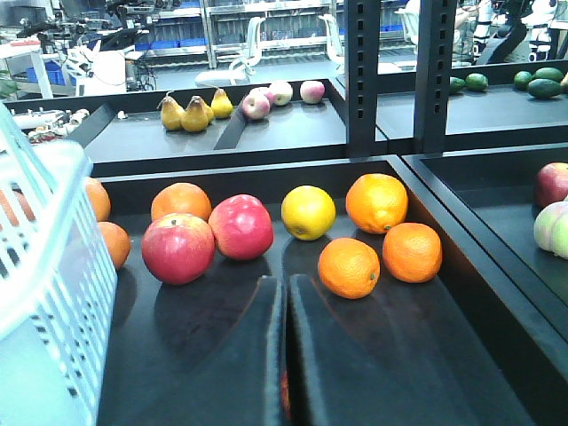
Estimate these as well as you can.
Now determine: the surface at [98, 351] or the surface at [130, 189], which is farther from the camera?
the surface at [130, 189]

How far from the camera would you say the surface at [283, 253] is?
about 0.66 m

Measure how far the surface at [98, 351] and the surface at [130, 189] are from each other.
about 0.42 m

